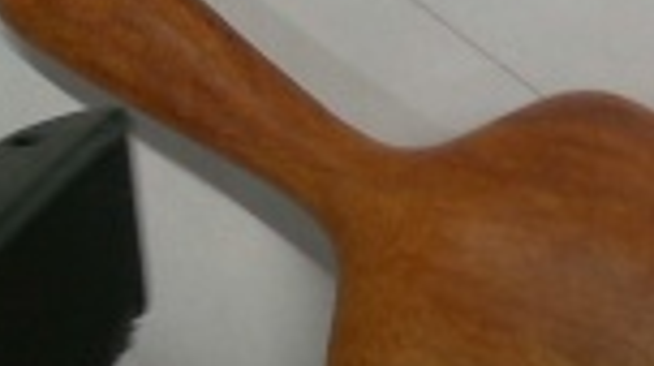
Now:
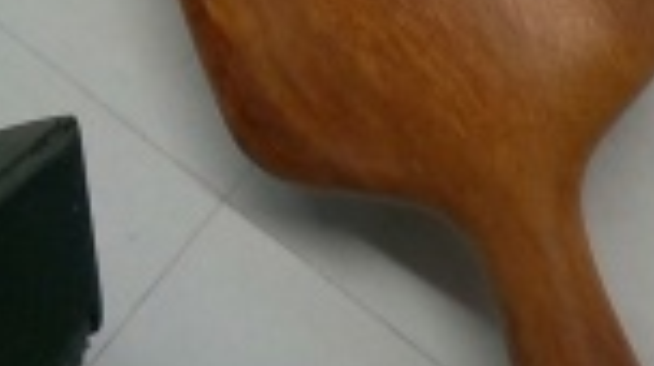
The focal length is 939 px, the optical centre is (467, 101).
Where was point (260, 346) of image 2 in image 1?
out of view
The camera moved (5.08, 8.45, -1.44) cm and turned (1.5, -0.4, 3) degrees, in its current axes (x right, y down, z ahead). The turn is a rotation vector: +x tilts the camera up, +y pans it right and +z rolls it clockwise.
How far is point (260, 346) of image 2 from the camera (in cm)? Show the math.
Match in image 1: out of view, so can't triangulate
Depth by eye ≈ 17.4 cm
